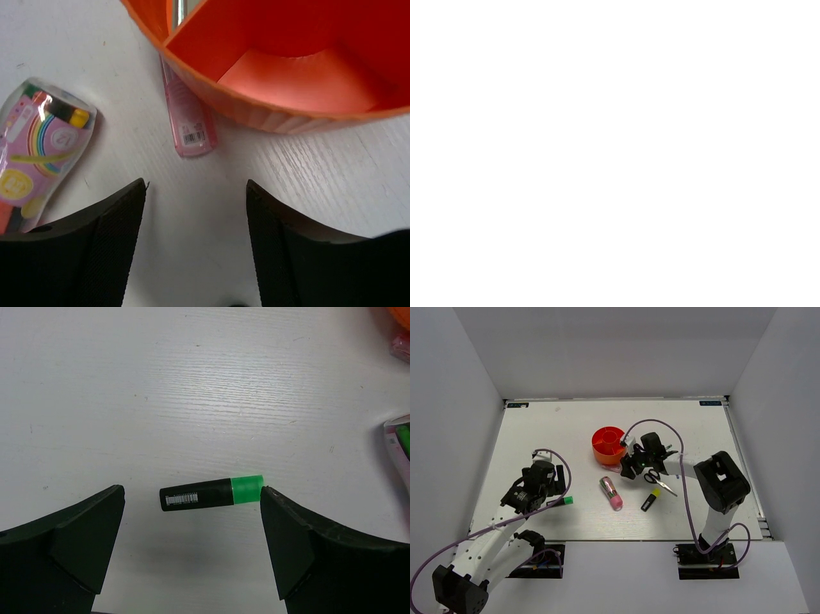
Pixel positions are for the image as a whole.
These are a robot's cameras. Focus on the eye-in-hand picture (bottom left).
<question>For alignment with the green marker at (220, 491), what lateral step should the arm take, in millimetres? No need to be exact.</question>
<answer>For the green marker at (220, 491): 26 mm to the right.</answer>
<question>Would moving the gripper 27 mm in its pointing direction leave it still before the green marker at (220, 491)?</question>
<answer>yes</answer>
